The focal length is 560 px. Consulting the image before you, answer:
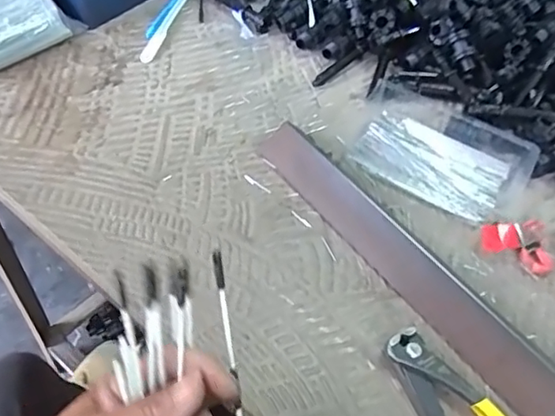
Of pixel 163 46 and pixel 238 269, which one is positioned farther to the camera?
pixel 163 46

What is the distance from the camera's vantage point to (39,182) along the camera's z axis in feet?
1.44

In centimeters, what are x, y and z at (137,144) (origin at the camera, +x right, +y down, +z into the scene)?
(-12.1, -5.5, 47.9)

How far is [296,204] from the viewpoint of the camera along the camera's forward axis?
1.509 feet

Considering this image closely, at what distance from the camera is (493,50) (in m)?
0.57

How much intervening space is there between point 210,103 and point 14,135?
6.89 inches

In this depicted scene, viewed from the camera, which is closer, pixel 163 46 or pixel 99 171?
pixel 99 171

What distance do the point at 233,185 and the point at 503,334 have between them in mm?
225

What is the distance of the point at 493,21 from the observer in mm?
562

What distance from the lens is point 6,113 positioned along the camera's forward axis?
0.48 meters

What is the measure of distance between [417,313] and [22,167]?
1.082ft

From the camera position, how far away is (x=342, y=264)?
434 millimetres

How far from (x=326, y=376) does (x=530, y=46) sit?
0.39m

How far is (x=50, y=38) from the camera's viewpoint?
1.733 ft

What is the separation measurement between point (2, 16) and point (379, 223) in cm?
39.2

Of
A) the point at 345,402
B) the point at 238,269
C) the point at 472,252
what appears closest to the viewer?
the point at 345,402

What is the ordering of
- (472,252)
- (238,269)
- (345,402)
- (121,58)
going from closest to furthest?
(345,402) < (238,269) < (472,252) < (121,58)

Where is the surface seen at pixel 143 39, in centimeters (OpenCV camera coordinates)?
(-13.7, -17.1, 56.4)

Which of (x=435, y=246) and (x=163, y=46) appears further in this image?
(x=163, y=46)

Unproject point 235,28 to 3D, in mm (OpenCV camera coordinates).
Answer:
(-45, -189, 591)

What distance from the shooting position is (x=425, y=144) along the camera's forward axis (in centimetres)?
52.2

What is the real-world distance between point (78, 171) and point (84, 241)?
0.227ft

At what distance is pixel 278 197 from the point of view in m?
0.46
